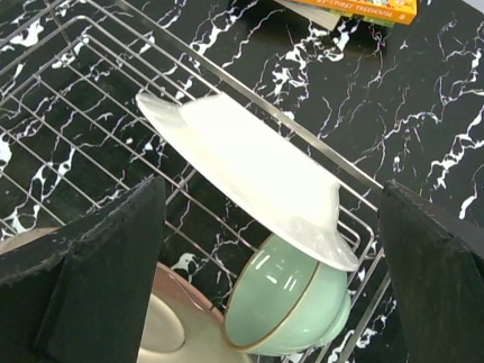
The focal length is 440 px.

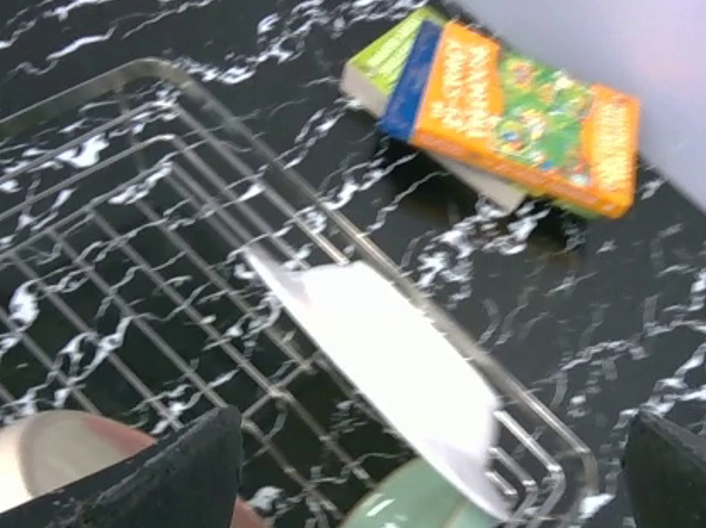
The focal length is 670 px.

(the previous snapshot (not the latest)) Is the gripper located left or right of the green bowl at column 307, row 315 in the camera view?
left
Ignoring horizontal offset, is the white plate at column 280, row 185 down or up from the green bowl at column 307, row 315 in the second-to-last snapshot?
up
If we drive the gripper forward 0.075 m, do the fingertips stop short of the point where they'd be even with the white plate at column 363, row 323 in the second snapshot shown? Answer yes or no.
yes
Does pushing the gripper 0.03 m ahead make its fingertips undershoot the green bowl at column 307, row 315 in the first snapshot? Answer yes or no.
no
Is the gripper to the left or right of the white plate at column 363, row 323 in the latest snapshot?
right
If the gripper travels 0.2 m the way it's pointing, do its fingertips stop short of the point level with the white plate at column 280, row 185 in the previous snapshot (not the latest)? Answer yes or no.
no
